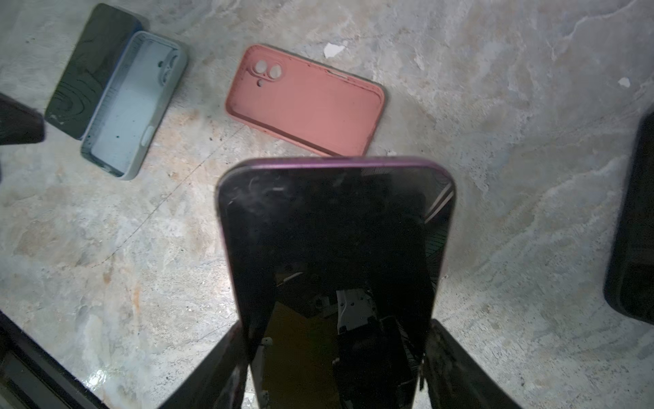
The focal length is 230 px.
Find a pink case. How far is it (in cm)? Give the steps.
Location: (318, 108)
Edges: (233, 79), (375, 128)
Apparent span = sqrt((375 - 233)^2 + (128 - 79)^2) = 150 px
Actual span ≈ 15.7 cm
Distance from the camera = focal length * actual span / apparent span = 230 * 15.7 / 150 = 24.1 cm
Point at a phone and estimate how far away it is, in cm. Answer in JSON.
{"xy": [335, 229], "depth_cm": 7.0}
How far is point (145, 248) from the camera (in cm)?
23.8
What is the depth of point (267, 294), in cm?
7.8
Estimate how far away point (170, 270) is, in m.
0.231
